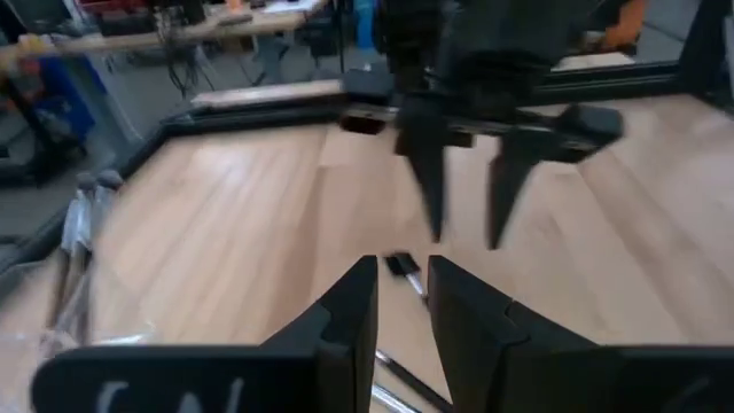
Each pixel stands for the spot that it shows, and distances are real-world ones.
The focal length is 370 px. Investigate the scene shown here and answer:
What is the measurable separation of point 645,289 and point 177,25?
1941 millimetres

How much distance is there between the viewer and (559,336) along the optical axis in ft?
0.198

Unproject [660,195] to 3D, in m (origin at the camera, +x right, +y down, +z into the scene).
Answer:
(0.261, -0.013, 0.331)

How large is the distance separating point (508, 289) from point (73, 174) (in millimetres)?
2918

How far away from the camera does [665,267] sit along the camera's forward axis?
0.267 meters

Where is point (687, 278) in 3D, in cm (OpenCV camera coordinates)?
(22.3, 4.8, 25.8)

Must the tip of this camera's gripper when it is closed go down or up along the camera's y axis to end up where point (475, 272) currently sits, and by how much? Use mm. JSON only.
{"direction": "down", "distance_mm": 29}

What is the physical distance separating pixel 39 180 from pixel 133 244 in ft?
9.001

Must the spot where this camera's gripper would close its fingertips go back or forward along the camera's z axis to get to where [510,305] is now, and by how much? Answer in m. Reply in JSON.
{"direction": "back", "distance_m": 0.037}

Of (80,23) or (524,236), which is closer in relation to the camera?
(524,236)

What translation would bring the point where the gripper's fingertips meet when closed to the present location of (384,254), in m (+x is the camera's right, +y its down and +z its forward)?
(0.002, 0.018, 0.202)

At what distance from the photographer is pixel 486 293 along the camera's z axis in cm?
7.8

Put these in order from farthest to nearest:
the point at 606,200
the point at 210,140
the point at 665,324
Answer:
the point at 210,140, the point at 606,200, the point at 665,324

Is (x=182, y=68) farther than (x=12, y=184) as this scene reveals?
No

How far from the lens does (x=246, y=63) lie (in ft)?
7.765

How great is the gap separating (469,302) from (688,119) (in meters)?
0.517

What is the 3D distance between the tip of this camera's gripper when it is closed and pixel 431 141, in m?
0.137

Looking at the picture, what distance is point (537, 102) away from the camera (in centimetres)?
49.1

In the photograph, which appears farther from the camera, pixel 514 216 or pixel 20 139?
pixel 20 139

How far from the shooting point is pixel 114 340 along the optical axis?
273 millimetres

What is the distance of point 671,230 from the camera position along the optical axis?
11.67 inches

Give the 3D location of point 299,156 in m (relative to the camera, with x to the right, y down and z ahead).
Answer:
(-0.088, -0.067, 0.464)

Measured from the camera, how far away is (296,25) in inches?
63.43

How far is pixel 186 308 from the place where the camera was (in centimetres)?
29.0

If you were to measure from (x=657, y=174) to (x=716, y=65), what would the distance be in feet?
0.700

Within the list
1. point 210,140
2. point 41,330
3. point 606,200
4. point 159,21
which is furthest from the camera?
point 159,21

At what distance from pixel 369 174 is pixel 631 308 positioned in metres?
0.263
